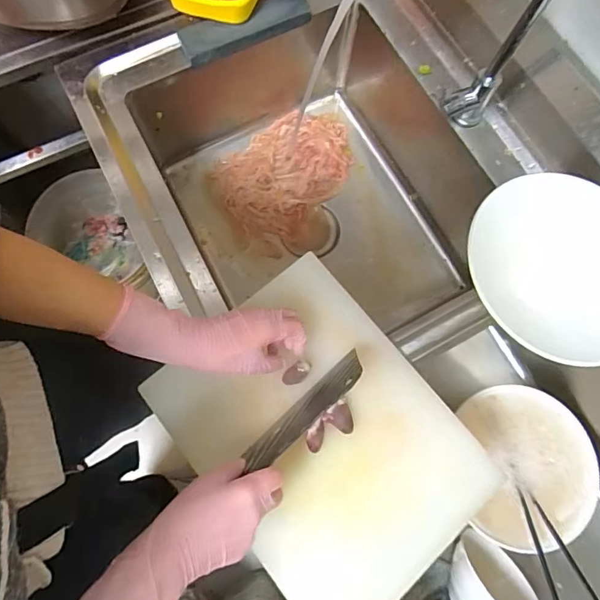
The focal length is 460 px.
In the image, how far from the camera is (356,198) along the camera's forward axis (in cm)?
90.9

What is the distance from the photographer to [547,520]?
75.0 centimetres

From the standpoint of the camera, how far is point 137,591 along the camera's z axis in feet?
1.201

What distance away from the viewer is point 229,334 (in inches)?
18.78

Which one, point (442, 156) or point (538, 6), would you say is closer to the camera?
point (538, 6)

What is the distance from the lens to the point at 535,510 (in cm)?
75.1

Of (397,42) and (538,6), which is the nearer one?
(538,6)

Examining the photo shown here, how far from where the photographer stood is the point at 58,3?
1.824ft

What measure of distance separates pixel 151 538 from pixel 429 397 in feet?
1.089

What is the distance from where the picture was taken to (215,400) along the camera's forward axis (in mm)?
554

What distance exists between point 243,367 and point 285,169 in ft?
1.684

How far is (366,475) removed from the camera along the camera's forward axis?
0.544 metres

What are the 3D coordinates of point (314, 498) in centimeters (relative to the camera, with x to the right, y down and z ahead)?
(1.5, 21.7, 54.4)

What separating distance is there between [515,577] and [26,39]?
42.27 inches

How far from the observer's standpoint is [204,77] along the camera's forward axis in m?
0.880

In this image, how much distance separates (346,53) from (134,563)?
0.857m

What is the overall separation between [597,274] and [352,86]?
0.617 metres

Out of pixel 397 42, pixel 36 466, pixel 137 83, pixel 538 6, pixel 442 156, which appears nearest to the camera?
pixel 36 466

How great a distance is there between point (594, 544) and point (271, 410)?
62.2 centimetres

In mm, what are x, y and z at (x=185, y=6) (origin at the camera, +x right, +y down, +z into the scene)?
(-171, -437, 641)

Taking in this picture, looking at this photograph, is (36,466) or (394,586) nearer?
(36,466)

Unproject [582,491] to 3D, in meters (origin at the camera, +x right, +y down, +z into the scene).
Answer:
(0.431, 0.289, 0.764)

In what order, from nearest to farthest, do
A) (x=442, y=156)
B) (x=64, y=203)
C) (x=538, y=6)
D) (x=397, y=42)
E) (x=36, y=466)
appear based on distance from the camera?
(x=36, y=466) < (x=538, y=6) < (x=397, y=42) < (x=442, y=156) < (x=64, y=203)
